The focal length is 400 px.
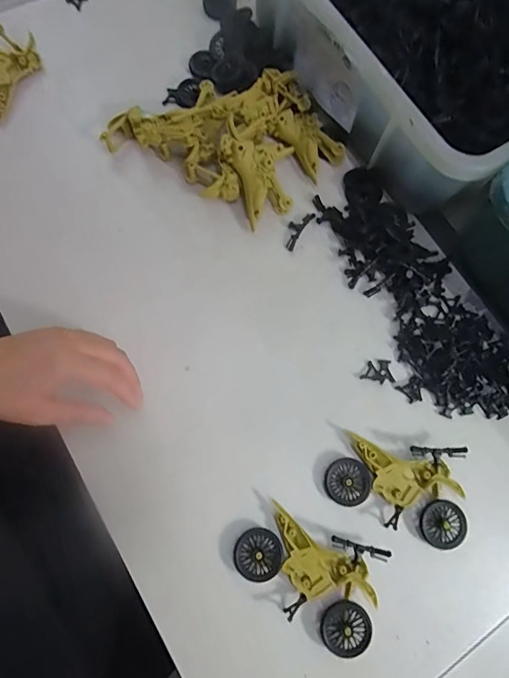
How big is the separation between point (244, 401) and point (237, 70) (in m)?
0.340

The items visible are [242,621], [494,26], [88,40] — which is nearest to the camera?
[242,621]

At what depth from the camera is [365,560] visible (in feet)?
1.038

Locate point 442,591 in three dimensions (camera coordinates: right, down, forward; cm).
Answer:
(15.2, 20.4, 32.6)

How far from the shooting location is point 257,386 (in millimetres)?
368

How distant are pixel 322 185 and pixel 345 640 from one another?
40.6 cm

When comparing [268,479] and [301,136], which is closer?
[268,479]

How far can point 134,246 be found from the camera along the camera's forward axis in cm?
39.3

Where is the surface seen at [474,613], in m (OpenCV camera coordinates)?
(0.176, 0.221, 0.324)

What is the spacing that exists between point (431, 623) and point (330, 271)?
0.310 meters

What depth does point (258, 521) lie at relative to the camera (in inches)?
12.88

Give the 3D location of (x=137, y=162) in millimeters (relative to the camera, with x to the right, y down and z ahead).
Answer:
(-119, -181, 411)

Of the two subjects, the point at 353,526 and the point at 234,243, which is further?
the point at 234,243

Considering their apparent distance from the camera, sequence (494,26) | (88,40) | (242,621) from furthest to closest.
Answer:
(88,40) > (494,26) > (242,621)

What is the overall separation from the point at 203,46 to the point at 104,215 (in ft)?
0.729

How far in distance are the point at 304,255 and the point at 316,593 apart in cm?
29.2

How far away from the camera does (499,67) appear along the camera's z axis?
1.304 feet

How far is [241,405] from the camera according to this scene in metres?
0.361

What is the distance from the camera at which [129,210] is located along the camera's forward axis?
0.398 metres

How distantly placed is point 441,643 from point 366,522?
0.338 feet

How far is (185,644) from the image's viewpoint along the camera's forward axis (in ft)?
0.994

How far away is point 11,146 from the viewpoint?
1.340 ft

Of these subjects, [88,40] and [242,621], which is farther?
[88,40]
